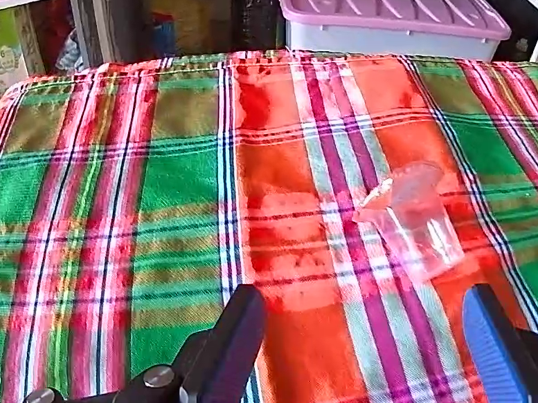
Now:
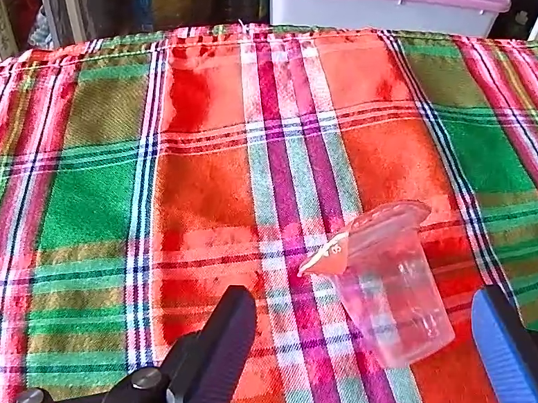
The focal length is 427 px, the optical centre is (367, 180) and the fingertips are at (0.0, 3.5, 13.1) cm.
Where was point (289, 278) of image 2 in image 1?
[343, 227]
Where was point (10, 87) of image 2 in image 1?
[94, 91]
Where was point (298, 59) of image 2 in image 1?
[337, 77]
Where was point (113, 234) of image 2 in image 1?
[206, 198]
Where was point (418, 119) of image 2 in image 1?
[432, 120]
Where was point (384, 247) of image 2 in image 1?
[412, 205]
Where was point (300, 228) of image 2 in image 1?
[349, 194]
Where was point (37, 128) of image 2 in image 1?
[125, 123]
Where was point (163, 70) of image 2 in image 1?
[230, 83]
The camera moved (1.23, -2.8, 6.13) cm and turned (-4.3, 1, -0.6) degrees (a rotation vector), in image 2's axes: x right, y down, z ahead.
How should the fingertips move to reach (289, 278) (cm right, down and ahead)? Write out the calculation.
Same point in image 1: (343, 227)
Lens distortion: small
With the camera's turn undone = (343, 227) rotated by (4.3, -1, 0.6) degrees = (335, 195)
Parallax in y = 195 - 278 = -83 px
Pixels from centre = 195 - 180 = 15 px
Depth = (focal length × move down - pixels from centre × move ahead) / parallax = (427 × (-2.8) - 15 × 6.13) / (-83) = (-1195.6 - 91.95) / (-83) = -1287.55 / (-83) = 15.5 cm
Right of the camera ≈ -2.9 cm
Down from the camera ≈ 3.7 cm
From the fingertips = (right, down, depth) - fingertips = (-2.9, 3.7, 15.5) - (0.0, 3.5, 13.1) = (-2.9, 0.2, 2.4) cm
Would the fingertips close on that exact spot? no
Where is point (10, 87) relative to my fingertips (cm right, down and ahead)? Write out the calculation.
Same point in image 1: (94, 91)
Lens distortion: too large to triangulate
Depth ≈ 17.5 cm
Right of the camera ≈ -20.5 cm
Down from the camera ≈ -5.4 cm
From the fingertips = (right, down, depth) - fingertips = (-20.5, -5.4, 17.5) - (0.0, 3.5, 13.1) = (-20.5, -8.9, 4.4) cm
Would the fingertips close on that exact spot? no
